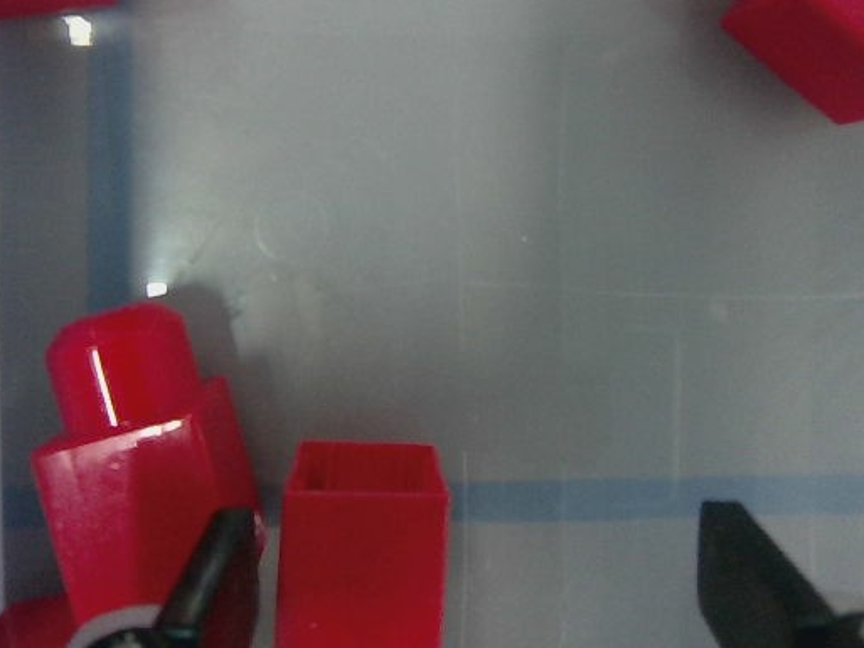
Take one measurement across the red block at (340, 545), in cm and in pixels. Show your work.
Actual span ≈ 3.0 cm
Endpoints: (280, 544), (445, 548)
Apparent span = √((445 − 280)² + (548 − 544)²) = 165 px
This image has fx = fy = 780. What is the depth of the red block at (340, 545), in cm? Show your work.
Distance = focal length × actual span / apparent span = 780 × 3.0 / 165 = 14.2 cm
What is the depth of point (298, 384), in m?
0.182
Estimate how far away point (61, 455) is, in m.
0.145
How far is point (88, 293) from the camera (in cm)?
17.7
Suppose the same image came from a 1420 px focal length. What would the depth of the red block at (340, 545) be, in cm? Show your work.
Distance = focal length × actual span / apparent span = 1420 × 3.0 / 165 = 25.8 cm
